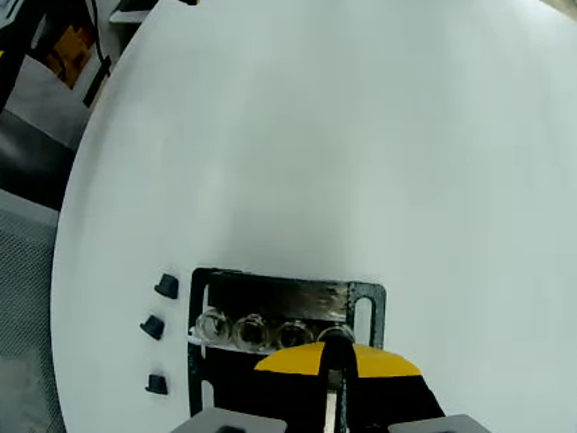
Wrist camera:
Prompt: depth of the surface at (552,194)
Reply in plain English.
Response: Looks like 18.9cm.

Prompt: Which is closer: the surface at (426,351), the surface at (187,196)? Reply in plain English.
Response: The surface at (426,351) is nearer the lens.

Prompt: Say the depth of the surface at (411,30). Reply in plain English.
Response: 24.6cm, roughly.

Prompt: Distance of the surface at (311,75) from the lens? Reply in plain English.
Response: Approximately 23.9cm.

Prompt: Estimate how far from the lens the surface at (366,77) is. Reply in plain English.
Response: Close to 23.3cm.

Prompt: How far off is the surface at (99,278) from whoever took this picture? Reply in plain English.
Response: The surface at (99,278) sits about 21.5cm away.

